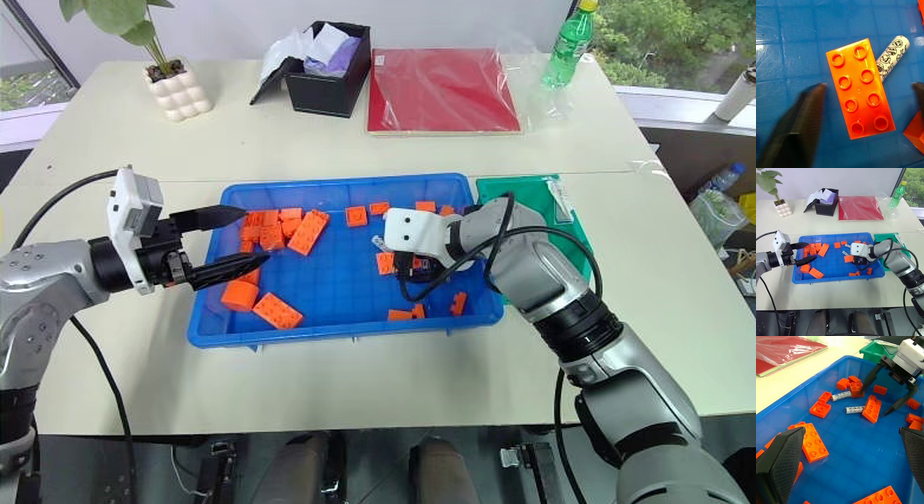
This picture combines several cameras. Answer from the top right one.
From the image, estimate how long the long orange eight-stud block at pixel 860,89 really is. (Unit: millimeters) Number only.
62
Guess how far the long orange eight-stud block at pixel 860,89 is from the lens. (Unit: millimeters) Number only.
102
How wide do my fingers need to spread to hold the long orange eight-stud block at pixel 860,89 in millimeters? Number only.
31
